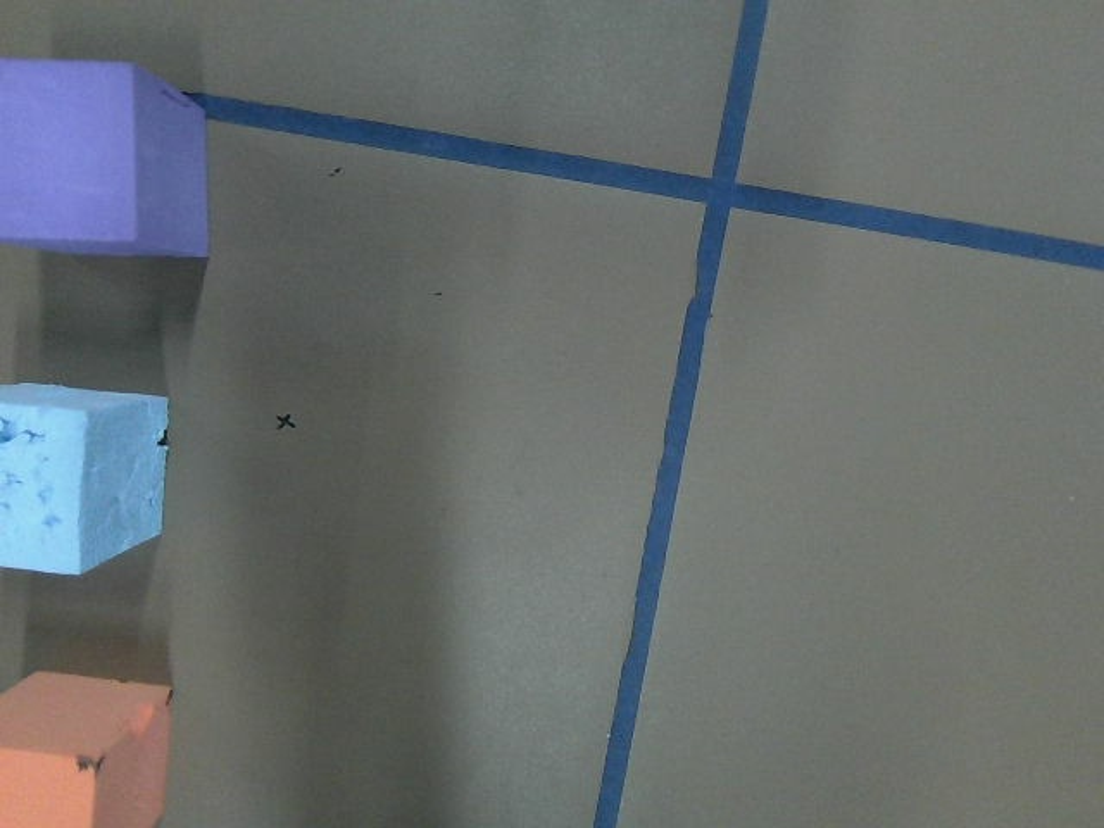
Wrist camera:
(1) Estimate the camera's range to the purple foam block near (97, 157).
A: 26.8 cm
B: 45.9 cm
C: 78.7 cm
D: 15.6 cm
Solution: A
